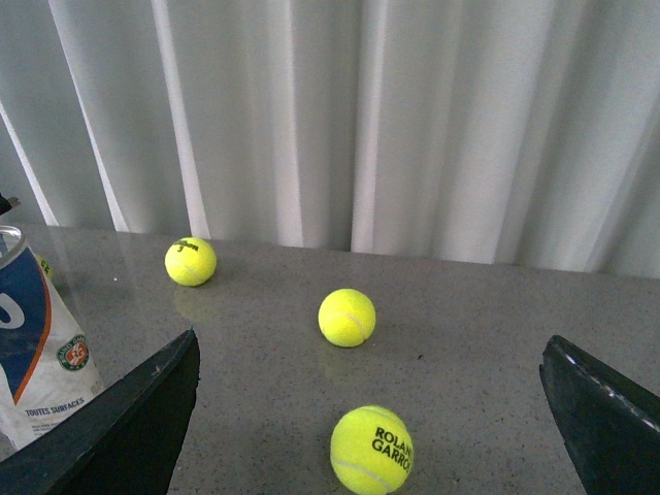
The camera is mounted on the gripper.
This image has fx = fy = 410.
Relative to the claw's center line in the wrist camera, how far up or down is the can @ x=36, y=352? Measure in metres.
0.107 m down.
What's the approach distance from the fingertips to the can @ x=36, y=352? Measure in metres.
0.108 m.
Right or left: which way to slide the gripper toward the can @ x=36, y=352?
Left.
